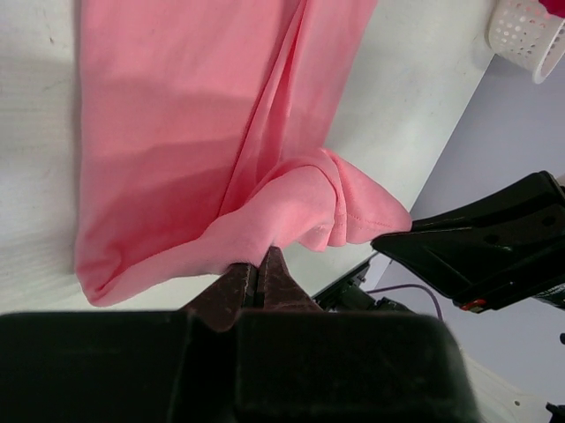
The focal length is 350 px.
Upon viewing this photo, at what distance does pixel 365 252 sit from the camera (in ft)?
2.17

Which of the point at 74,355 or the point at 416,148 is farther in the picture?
the point at 416,148

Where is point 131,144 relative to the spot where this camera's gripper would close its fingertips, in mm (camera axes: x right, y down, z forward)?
(-65, -52, 20)

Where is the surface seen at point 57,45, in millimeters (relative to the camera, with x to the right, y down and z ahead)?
(-82, -64, 128)

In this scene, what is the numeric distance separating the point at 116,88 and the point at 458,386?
163 mm

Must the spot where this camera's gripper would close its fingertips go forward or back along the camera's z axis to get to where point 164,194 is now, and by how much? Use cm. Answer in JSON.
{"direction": "forward", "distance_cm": 5.3}

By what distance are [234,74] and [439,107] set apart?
0.43 m

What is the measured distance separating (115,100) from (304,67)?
12.8 centimetres

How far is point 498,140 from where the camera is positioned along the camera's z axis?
2.195ft

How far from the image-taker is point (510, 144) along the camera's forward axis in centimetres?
65.9

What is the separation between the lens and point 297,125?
0.866ft

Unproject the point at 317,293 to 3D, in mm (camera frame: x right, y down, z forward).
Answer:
(68, 127, 565)

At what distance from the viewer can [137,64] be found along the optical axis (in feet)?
0.49

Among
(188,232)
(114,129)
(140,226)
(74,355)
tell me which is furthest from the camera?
(188,232)

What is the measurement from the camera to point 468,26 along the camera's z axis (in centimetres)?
43.4

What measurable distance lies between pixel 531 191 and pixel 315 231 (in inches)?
6.27

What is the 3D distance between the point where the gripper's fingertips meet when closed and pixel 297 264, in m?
0.29

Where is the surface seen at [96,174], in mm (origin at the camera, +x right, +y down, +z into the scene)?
(-86, -19, 165)

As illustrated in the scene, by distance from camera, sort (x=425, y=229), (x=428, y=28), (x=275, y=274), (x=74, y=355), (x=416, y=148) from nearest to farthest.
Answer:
1. (x=74, y=355)
2. (x=275, y=274)
3. (x=425, y=229)
4. (x=428, y=28)
5. (x=416, y=148)

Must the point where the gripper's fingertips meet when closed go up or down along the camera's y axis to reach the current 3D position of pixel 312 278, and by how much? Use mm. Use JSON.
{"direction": "down", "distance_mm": 76}

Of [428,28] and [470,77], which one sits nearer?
[428,28]

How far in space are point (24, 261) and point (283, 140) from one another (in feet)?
0.57

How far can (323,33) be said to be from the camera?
0.743 feet

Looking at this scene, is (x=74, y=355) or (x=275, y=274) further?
(x=275, y=274)

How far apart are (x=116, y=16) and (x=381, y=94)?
0.28 meters

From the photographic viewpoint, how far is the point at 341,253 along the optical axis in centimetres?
54.6

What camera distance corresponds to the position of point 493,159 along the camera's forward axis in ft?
2.23
